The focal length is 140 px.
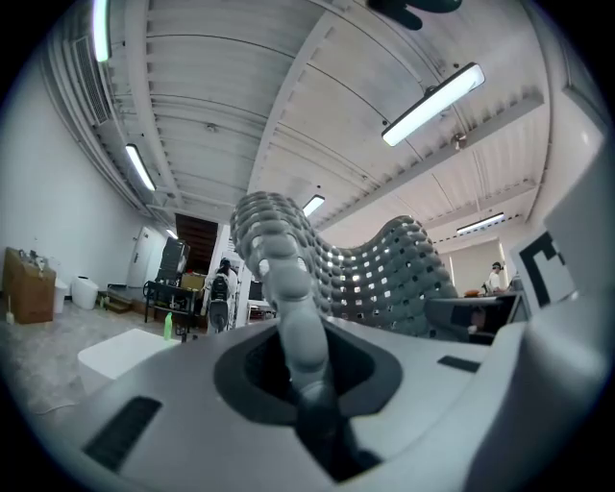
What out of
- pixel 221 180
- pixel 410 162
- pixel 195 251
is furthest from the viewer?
pixel 195 251

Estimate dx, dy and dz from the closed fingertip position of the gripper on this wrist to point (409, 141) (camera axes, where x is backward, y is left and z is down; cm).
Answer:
(-116.5, -123.2, -130.5)

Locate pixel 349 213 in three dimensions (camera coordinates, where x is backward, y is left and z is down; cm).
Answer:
(-269.4, -83.9, -63.0)

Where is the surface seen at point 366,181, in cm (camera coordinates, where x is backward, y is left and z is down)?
(-203.4, -94.2, -101.5)

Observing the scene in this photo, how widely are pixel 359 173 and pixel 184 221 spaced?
4.302 meters

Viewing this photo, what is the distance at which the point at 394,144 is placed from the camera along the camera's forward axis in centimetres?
109.3

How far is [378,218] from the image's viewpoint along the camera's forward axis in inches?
118.79

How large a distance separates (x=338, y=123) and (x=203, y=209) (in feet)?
11.246

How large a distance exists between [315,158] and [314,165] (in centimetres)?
13.5

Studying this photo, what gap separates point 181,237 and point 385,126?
5.186 m

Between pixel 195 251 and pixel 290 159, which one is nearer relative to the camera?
pixel 290 159

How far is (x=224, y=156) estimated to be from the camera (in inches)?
67.65

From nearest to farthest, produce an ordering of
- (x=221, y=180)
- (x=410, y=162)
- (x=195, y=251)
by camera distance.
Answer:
(x=410, y=162), (x=221, y=180), (x=195, y=251)

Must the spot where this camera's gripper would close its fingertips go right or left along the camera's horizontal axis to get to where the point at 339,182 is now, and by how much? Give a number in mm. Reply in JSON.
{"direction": "right", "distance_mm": 525}

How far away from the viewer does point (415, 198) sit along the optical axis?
2.189 meters

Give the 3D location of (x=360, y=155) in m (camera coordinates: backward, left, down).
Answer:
(-1.615, -0.707, -1.177)

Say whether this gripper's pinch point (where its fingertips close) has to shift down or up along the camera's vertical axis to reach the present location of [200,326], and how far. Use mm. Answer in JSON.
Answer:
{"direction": "down", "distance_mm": 1695}

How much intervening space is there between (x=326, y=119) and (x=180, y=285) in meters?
3.877

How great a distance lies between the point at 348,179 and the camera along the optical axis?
2.053m

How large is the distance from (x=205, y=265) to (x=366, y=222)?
469.7 cm

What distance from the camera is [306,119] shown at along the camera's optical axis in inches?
49.23

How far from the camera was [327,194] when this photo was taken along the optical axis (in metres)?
2.468

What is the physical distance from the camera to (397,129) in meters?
0.959

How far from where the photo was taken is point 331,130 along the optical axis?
4.419 ft

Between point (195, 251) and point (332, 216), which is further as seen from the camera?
point (195, 251)

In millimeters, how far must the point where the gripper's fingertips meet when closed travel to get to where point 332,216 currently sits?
3190

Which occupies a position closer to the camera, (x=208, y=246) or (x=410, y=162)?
(x=410, y=162)
